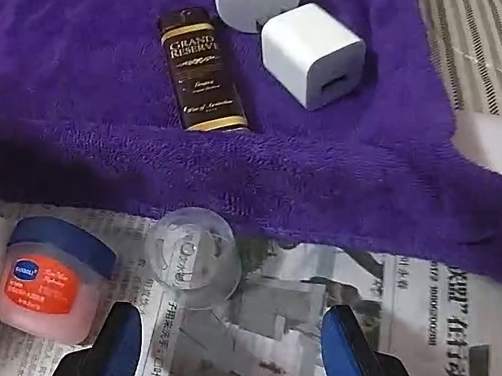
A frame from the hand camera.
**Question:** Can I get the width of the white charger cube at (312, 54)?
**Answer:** 39 millimeters

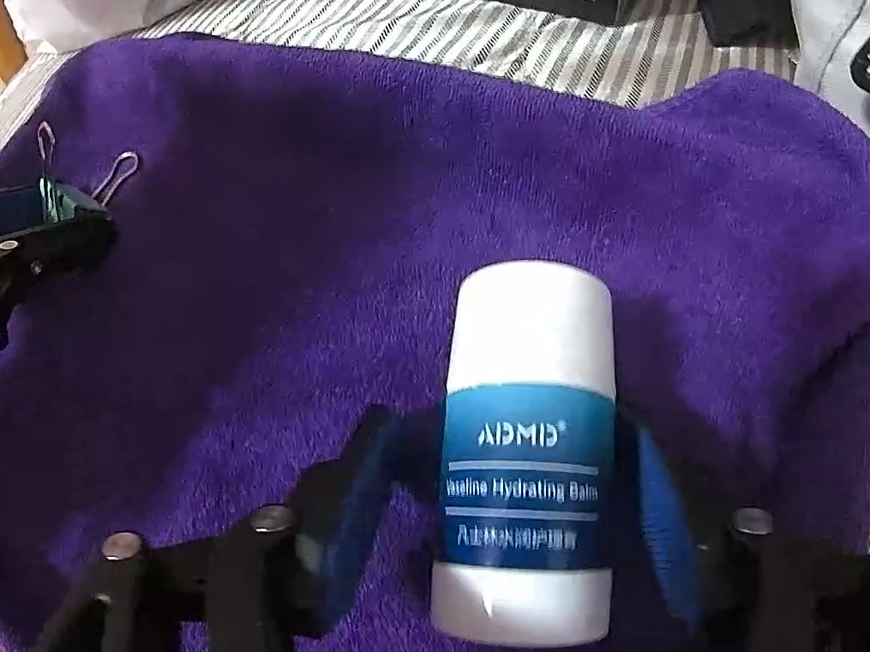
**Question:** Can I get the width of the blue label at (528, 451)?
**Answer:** 32 millimeters

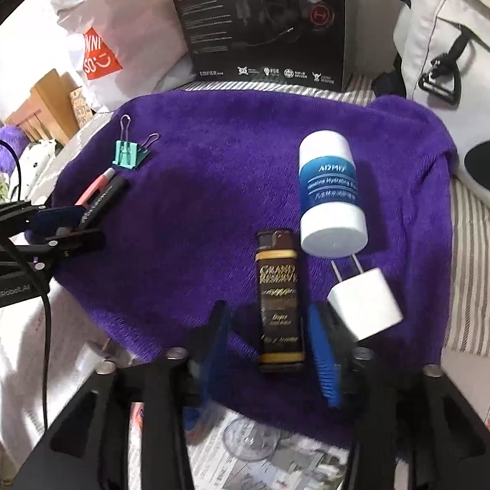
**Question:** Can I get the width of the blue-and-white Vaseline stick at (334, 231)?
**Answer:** 32 millimeters

